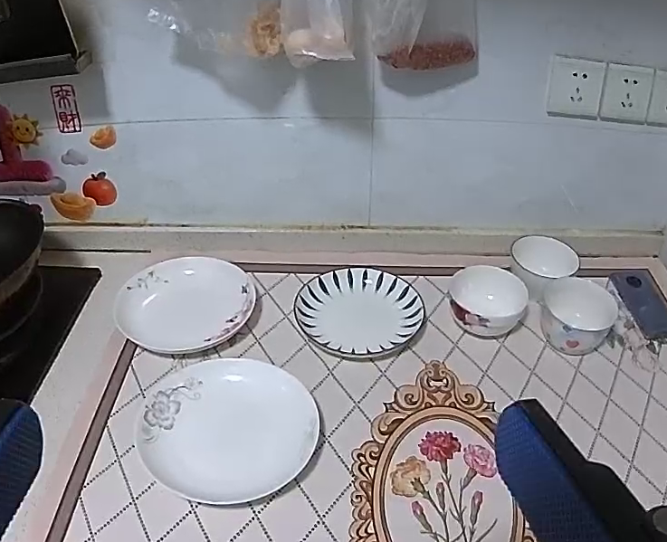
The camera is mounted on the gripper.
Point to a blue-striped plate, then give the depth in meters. (359, 310), 0.80 m
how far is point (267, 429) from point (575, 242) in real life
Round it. Approximately 0.61 m
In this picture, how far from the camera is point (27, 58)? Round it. Approximately 0.63 m
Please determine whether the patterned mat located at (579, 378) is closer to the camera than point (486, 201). Yes
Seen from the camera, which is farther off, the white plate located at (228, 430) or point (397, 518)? The white plate located at (228, 430)
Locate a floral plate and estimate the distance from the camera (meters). (185, 304), 0.81 m
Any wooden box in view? No
